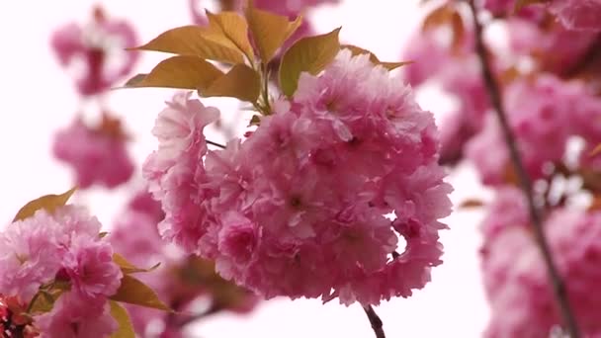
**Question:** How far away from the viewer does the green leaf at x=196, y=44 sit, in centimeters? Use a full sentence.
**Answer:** Looking through the camera, the green leaf at x=196, y=44 is about 79 cm away.

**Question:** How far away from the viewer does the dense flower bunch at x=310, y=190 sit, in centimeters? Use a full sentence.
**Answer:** Looking through the camera, the dense flower bunch at x=310, y=190 is about 74 cm away.

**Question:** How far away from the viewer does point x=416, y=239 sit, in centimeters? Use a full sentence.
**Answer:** Looking through the camera, point x=416, y=239 is about 77 cm away.

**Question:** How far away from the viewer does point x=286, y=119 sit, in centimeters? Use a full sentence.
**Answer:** Looking through the camera, point x=286, y=119 is about 74 cm away.

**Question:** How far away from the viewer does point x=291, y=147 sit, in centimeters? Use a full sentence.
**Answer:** Looking through the camera, point x=291, y=147 is about 74 cm away.

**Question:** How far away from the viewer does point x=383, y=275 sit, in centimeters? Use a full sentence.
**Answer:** Looking through the camera, point x=383, y=275 is about 78 cm away.

